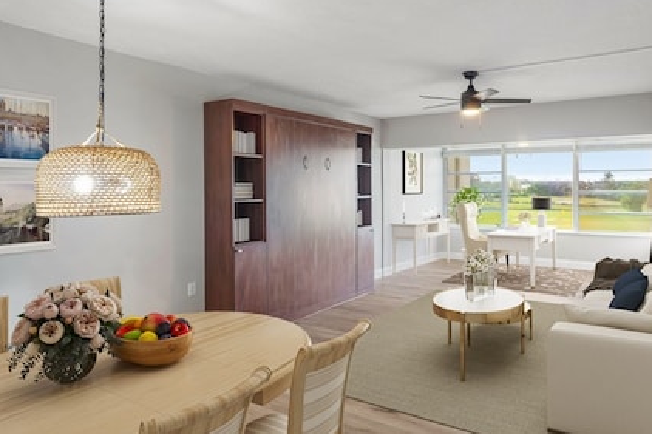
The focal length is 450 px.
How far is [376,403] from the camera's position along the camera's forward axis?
121 inches

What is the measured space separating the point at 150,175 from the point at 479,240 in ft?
18.9

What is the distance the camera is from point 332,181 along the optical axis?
5.64 meters

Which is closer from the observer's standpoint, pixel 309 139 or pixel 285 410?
pixel 285 410

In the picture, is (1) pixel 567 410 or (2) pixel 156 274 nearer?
(1) pixel 567 410

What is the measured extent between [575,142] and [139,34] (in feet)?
22.3

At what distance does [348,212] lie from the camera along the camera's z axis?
5.90 metres

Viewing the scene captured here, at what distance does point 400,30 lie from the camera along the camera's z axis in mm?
3109

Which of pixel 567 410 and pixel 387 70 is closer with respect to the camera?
pixel 567 410

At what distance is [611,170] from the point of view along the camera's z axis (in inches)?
277

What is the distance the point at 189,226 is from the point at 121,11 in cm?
207

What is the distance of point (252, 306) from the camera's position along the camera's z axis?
4.65 m

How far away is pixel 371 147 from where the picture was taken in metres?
6.56

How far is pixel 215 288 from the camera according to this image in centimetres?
465

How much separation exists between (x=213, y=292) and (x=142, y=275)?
706 mm

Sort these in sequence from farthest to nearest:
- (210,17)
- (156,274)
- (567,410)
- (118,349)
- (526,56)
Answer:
1. (156,274)
2. (526,56)
3. (210,17)
4. (567,410)
5. (118,349)

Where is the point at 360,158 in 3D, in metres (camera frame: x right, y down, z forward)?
(0.52, -0.84, 6.41)

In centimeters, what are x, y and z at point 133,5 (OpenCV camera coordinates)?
(-113, -128, 288)

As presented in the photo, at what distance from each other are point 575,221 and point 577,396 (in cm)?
588

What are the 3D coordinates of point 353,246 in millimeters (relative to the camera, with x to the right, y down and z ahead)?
(382, 375, 5980)

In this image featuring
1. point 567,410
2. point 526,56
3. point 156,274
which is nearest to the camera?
point 567,410

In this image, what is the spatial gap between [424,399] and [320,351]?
5.89ft

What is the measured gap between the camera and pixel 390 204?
743 centimetres
